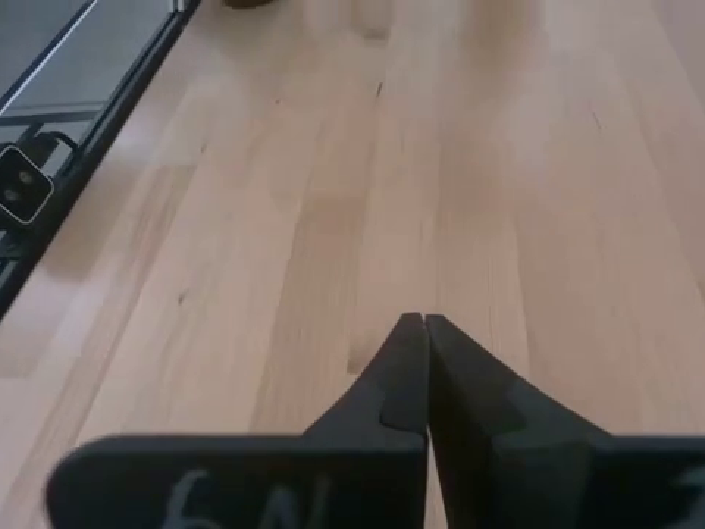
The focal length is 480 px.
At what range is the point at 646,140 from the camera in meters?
0.317

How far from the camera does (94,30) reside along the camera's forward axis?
2720 mm

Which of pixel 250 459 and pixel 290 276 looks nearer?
pixel 250 459

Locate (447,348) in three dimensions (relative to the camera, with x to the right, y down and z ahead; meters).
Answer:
(0.017, 0.015, 0.086)

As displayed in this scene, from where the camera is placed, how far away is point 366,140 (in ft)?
1.219

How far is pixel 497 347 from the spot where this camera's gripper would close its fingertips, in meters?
0.157

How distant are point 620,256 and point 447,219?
0.106m

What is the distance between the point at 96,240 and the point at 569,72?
0.390 metres

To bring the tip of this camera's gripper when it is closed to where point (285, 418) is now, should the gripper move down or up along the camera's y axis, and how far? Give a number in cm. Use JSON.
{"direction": "down", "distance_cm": 6.1}

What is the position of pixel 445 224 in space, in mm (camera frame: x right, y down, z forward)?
(61, -26, 308)

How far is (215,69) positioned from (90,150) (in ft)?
0.472

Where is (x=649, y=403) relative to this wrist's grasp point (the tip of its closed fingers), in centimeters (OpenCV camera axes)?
(12.5, 4.9, 11.0)

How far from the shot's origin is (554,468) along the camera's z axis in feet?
0.147

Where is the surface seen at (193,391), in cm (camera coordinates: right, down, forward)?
(-8.7, 7.0, 26.9)

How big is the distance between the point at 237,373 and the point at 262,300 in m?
0.048

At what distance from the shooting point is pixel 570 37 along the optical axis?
0.407m

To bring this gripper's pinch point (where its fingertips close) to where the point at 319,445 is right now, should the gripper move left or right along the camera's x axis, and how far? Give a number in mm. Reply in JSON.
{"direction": "left", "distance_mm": 20}

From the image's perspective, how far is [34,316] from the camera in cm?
32.5

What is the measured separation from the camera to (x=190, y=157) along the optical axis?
0.398 meters

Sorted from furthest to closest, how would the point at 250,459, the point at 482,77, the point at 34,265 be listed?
the point at 482,77, the point at 34,265, the point at 250,459

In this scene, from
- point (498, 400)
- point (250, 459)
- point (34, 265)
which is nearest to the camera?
point (250, 459)

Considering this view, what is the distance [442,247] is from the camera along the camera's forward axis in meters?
0.297

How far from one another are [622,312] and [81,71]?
2.833 meters

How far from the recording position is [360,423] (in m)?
0.059

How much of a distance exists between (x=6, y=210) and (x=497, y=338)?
1.113 ft

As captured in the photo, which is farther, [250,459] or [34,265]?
[34,265]

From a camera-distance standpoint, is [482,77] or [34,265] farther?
[482,77]
